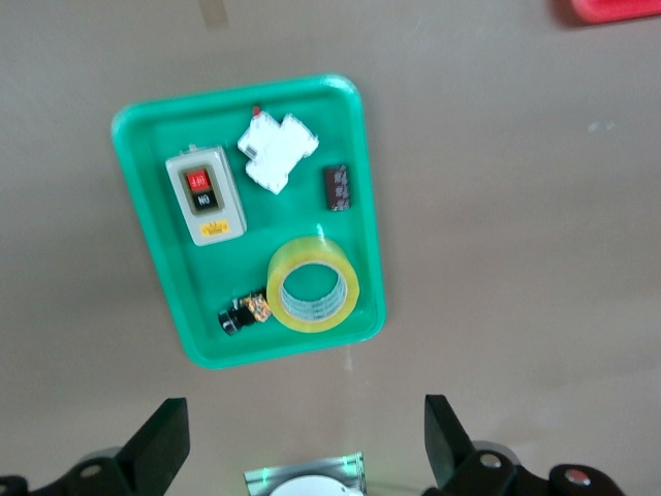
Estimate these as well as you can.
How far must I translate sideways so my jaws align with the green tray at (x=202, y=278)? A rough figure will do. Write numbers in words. Left: six inches
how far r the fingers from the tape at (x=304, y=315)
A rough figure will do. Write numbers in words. Thirteen inches
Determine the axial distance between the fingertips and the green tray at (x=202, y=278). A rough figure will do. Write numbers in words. Fourteen inches
